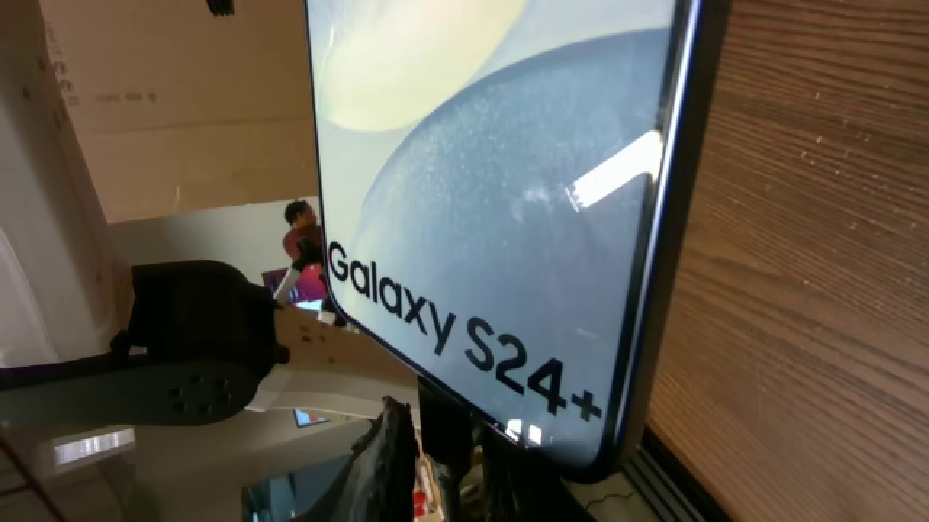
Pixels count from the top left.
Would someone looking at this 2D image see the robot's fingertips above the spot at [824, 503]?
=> yes
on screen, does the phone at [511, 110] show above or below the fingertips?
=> above
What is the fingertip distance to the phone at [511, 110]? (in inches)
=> 2.5
